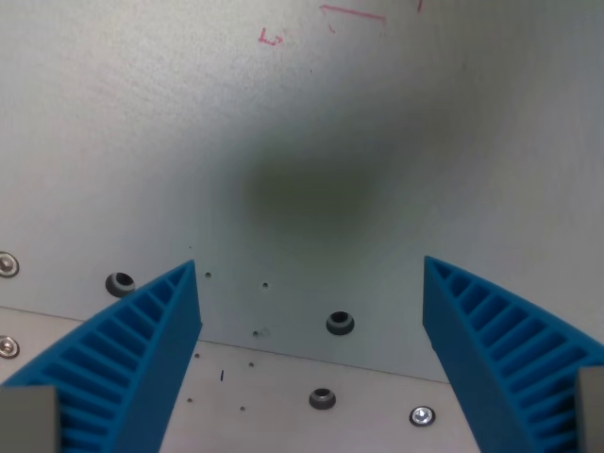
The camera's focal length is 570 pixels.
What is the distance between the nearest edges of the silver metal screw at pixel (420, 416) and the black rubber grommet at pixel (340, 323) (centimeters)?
roughly 7.4 cm
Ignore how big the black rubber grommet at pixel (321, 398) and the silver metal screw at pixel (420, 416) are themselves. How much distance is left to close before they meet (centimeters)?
roughly 5.2 cm
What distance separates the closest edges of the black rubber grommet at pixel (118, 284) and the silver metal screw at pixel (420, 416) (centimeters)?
roughly 20.1 cm
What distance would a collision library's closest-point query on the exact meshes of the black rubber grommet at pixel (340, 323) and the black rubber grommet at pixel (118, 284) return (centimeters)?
roughly 12.3 cm
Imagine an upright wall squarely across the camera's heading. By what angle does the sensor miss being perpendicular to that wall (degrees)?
roughly 22°
